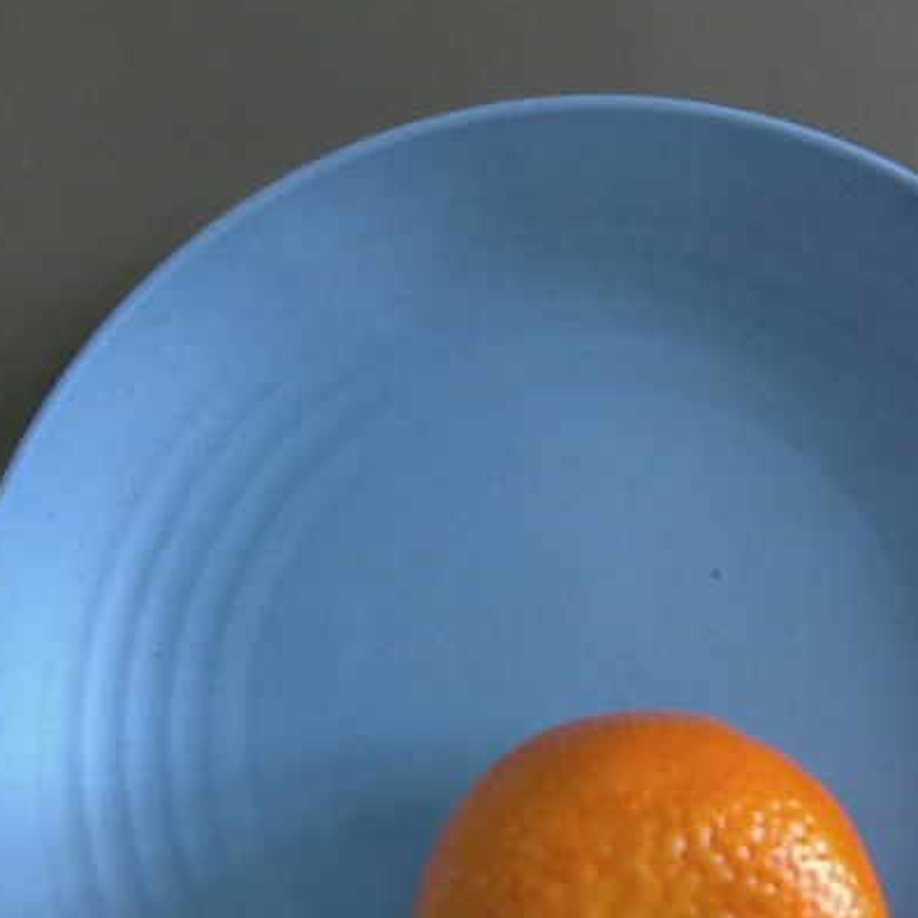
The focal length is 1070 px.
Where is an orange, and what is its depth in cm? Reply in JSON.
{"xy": [650, 895], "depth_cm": 12.5}
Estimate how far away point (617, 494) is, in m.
0.206
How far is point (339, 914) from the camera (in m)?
0.201
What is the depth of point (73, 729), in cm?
19.6
